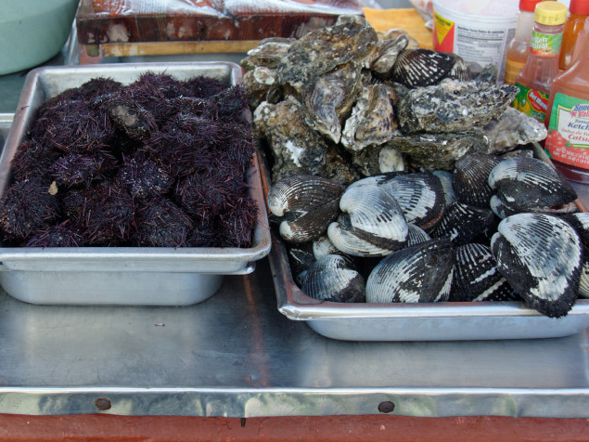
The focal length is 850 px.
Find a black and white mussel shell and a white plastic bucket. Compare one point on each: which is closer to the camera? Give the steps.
Black and white mussel shell: pixel (540, 261), depth ≈ 75.6 cm
White plastic bucket: pixel (476, 19), depth ≈ 109.4 cm
Depths: 75.6 < 109.4
Closer to the camera: black and white mussel shell
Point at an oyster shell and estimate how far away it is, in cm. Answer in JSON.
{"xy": [453, 106], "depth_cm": 87.8}
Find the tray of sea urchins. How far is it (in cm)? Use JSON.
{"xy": [126, 188], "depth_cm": 81.8}
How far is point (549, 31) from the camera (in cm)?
97.4
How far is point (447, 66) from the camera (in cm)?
93.0
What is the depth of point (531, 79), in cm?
104.7
